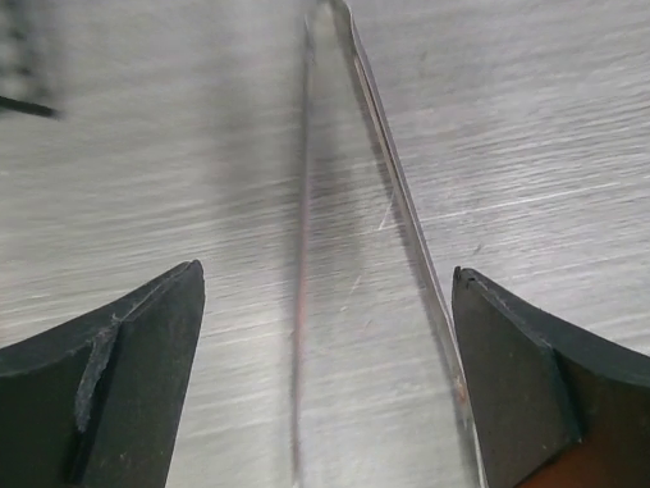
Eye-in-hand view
Is the gap between the camera and the spot at 649,352 smaller than 400 millimetres? (Y/N)
Answer:
Y.
does the camera sit more than 400 millimetres from the spot at 530,137
(Y/N)
Answer:
N.
Report the depth value at the spot at 241,226. Give it in millimeters.
Answer:
Estimated at 247 millimetres.
